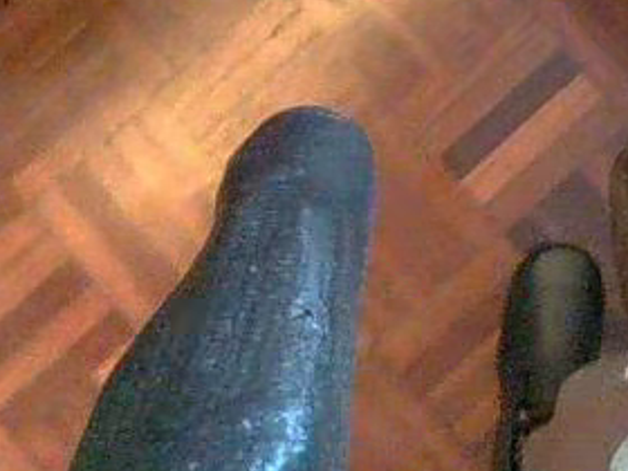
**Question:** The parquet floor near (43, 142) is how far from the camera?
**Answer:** around 71.2 cm

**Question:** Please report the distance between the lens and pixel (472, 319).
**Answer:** around 67.2 cm

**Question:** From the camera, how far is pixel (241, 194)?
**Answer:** around 8.4 cm

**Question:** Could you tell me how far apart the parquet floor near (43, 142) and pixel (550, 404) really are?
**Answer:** around 42.0 cm

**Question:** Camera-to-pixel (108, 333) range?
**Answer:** around 70.4 cm

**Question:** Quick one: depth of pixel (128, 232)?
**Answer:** around 70.2 cm

